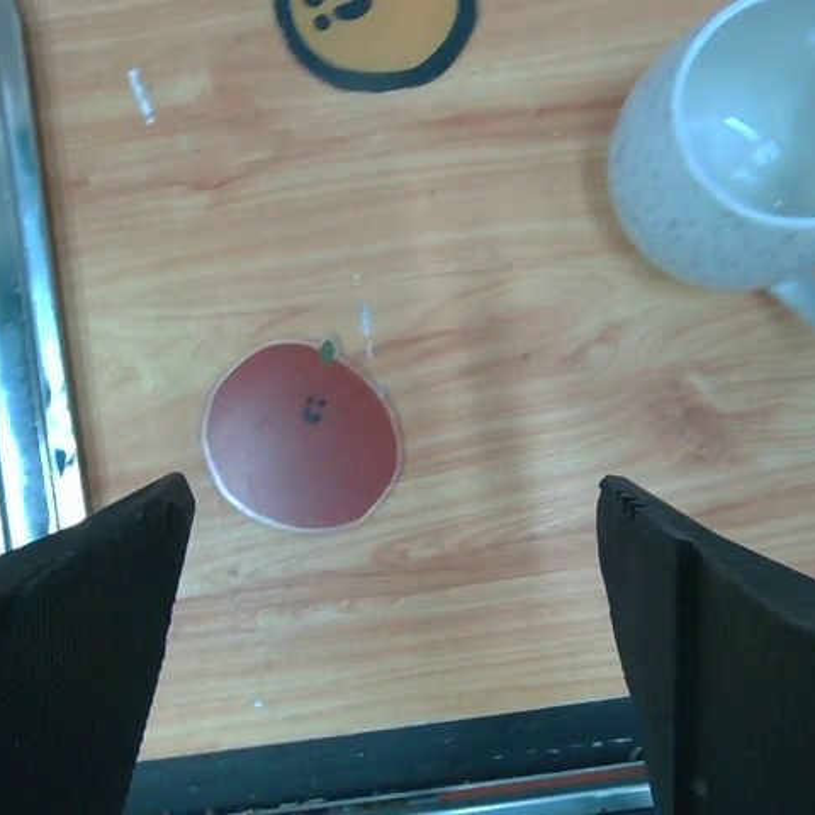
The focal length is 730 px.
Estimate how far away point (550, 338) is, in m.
0.32
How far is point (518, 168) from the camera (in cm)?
31.6
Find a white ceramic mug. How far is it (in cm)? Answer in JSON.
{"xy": [768, 140], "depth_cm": 30.0}
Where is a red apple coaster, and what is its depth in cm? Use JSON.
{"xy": [297, 425], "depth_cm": 31.9}
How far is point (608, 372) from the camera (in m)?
0.31
